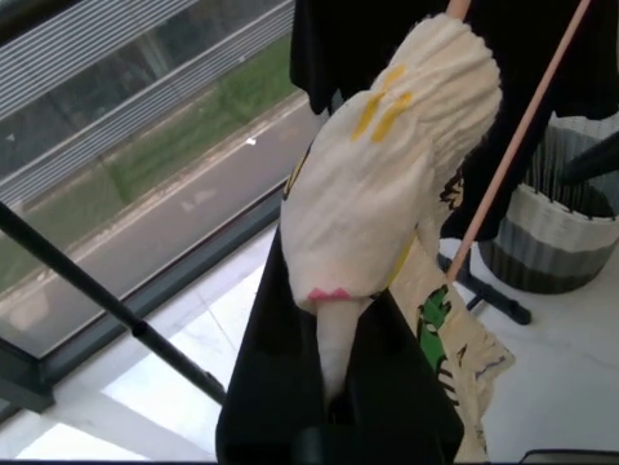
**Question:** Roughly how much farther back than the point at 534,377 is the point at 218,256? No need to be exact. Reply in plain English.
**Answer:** About 2 ft.

